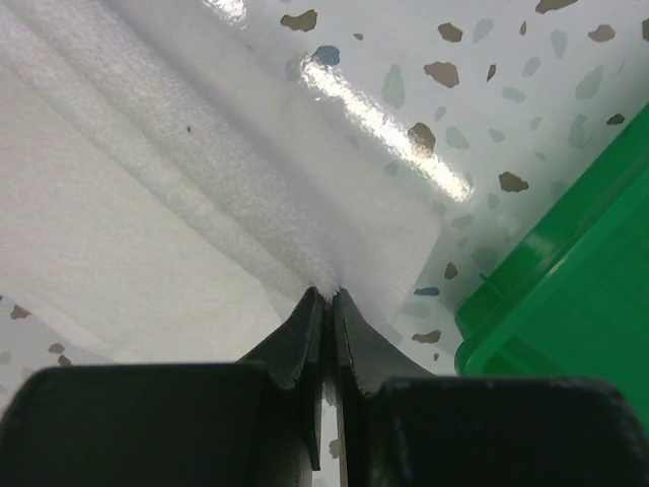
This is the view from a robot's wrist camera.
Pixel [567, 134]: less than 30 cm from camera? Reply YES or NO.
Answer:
YES
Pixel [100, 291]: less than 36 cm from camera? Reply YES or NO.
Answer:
YES
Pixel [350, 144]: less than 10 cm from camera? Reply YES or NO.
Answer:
NO
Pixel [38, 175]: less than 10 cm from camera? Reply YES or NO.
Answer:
NO
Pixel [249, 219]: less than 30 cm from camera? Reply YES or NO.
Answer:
YES
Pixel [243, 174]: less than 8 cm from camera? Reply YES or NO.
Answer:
NO
